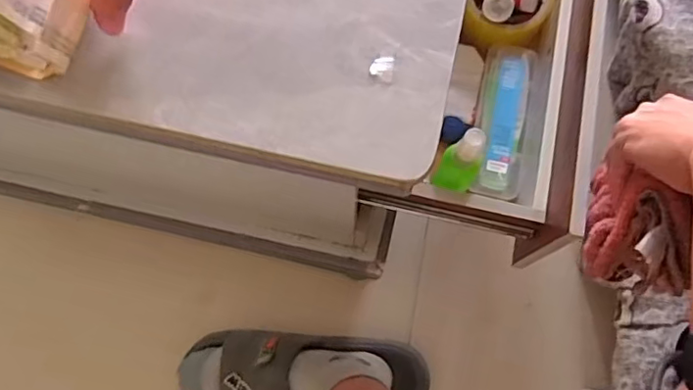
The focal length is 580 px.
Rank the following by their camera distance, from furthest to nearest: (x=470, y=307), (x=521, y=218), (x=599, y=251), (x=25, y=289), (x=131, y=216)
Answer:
(x=25, y=289) → (x=470, y=307) → (x=131, y=216) → (x=521, y=218) → (x=599, y=251)

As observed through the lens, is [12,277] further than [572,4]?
Yes

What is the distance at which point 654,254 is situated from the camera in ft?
1.174

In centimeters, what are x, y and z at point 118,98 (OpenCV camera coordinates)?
(-12.6, -5.4, 32.5)

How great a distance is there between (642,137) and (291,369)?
435mm

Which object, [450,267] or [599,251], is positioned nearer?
[599,251]

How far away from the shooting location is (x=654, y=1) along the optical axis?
0.709 metres

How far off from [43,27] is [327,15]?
0.493 feet

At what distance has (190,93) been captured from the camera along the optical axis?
1.076ft

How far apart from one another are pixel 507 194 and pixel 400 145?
26.7 cm

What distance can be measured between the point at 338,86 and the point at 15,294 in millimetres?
1149

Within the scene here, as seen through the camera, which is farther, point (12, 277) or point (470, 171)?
point (12, 277)

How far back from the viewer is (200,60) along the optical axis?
33.4cm

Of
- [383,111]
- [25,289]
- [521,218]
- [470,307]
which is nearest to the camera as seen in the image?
[383,111]

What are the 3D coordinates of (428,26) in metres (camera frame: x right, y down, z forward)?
(0.049, -0.099, 0.337)

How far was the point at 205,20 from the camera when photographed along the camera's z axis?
13.41 inches

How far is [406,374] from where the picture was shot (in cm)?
69.3

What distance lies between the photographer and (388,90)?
32.5 centimetres

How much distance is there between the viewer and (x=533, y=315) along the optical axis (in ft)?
2.444

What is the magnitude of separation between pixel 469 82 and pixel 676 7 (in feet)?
1.047

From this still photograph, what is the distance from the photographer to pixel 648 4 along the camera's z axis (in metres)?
0.713

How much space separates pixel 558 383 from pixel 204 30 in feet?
2.014

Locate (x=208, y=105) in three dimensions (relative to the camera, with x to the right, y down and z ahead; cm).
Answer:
(-7.7, -5.0, 32.6)
